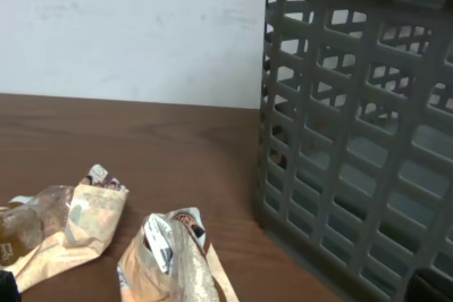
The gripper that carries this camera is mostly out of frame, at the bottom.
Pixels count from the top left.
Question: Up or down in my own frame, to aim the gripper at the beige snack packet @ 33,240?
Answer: Down.

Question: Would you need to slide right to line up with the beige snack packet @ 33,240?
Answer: No.

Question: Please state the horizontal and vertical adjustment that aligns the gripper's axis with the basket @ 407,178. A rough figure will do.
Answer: Right by 128 mm, down by 32 mm.

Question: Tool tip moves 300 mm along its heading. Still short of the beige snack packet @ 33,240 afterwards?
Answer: No.

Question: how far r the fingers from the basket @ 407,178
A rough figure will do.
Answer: About 179 mm.

